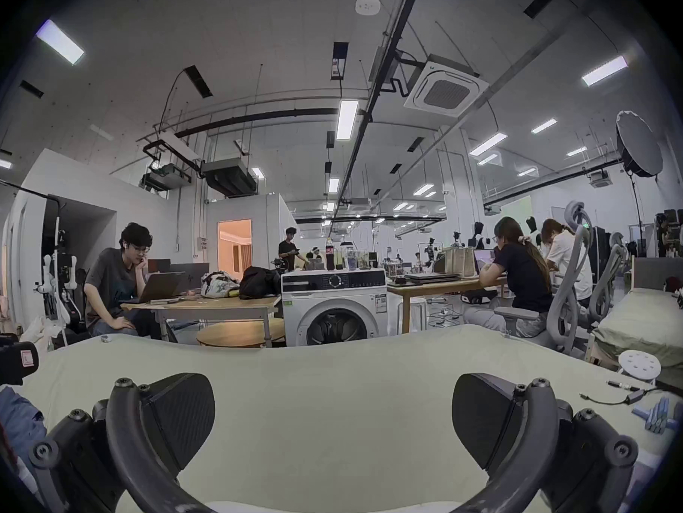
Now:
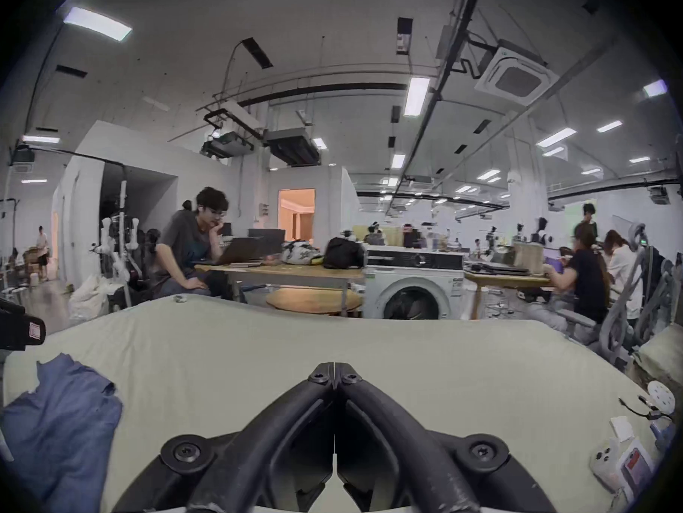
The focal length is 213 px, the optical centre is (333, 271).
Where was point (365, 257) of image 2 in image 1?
[281, 284]
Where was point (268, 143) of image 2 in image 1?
[205, 174]
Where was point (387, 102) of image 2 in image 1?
[322, 128]
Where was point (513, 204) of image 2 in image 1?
[449, 214]
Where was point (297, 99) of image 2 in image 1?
[234, 128]
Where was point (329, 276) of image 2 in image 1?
[243, 307]
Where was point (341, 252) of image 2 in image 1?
[256, 281]
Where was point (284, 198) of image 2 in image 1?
[223, 230]
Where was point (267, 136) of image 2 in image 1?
[204, 167]
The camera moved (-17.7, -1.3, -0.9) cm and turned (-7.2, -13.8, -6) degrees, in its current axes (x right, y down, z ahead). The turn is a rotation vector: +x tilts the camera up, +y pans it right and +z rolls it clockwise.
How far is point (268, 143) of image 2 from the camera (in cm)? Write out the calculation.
Same point in image 1: (205, 174)
Lens distortion: too large to triangulate
Depth ~ 454.6 cm
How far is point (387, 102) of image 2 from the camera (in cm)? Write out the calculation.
Same point in image 1: (322, 128)
Lens distortion: too large to triangulate
Depth ~ 484.9 cm
